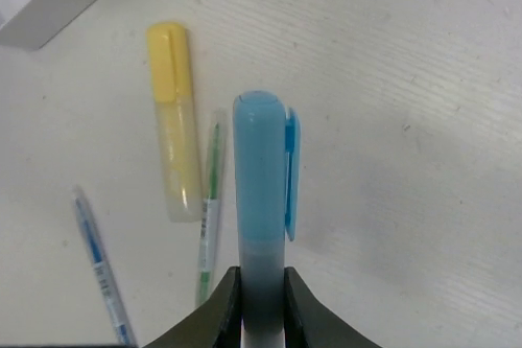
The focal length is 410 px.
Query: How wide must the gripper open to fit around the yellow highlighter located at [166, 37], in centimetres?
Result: 2.2 cm
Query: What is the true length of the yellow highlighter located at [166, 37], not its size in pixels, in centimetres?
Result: 11.9 cm
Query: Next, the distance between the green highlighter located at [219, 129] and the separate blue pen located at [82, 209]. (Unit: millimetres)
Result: 117 mm
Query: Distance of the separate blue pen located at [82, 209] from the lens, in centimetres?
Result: 28.6 cm
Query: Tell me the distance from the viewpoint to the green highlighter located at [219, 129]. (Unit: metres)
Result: 0.249 m
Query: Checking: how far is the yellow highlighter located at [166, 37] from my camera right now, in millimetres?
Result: 230 mm
